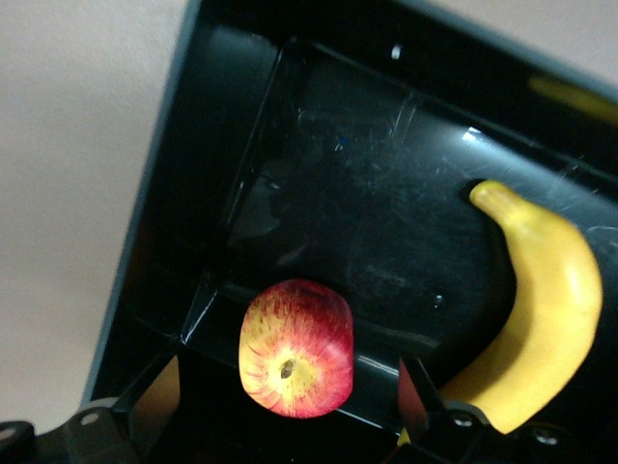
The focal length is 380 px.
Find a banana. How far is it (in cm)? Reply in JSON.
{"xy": [544, 342], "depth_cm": 20.2}
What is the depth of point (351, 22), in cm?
15.1
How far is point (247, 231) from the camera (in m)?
0.242
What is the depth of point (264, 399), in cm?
19.7
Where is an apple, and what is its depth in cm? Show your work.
Pixel: (296, 333)
Endpoints: (295, 279), (295, 417)
Apparent size = 417 - 279 = 138 px
Real size: about 7.5 cm
Depth = focal length * real size / apparent size = 380 * 7.5 / 138 = 20.7 cm
